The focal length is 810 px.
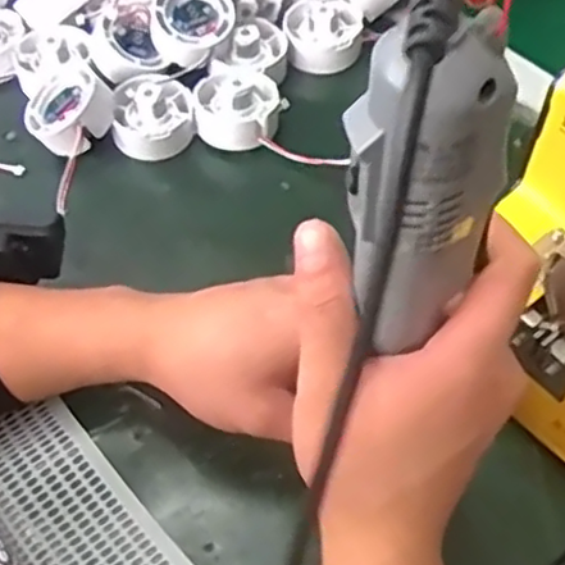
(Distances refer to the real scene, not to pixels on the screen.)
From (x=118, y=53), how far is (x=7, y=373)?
0.260 metres

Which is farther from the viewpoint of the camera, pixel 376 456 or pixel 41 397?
pixel 41 397

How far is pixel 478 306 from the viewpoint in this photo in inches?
10.86

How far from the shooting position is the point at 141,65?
0.541m

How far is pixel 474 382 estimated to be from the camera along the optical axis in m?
0.275

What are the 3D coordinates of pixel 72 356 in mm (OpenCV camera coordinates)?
(-96, 34, 364)

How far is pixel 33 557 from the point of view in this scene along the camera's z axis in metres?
0.376

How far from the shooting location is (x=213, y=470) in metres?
0.390

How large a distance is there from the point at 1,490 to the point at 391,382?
0.731ft

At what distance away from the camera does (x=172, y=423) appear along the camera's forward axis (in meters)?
0.400

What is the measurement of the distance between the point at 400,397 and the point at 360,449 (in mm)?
24

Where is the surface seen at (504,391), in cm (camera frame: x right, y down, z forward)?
(7.8, 3.8, 28.5)

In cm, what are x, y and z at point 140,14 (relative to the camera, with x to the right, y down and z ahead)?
(-9.6, -17.9, 54.9)

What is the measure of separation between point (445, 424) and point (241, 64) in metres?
0.352

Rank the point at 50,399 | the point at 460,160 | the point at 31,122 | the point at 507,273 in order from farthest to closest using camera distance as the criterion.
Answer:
the point at 31,122 → the point at 50,399 → the point at 507,273 → the point at 460,160

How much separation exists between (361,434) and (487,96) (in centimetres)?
12.9

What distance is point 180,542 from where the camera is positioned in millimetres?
368

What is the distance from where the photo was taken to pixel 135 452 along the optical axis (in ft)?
1.293

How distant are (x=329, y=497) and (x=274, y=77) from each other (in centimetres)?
34.3

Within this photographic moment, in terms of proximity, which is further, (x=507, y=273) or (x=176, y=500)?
(x=176, y=500)

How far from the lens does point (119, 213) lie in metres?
0.526

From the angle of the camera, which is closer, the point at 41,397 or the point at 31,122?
the point at 41,397

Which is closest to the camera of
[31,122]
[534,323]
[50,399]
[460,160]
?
[460,160]
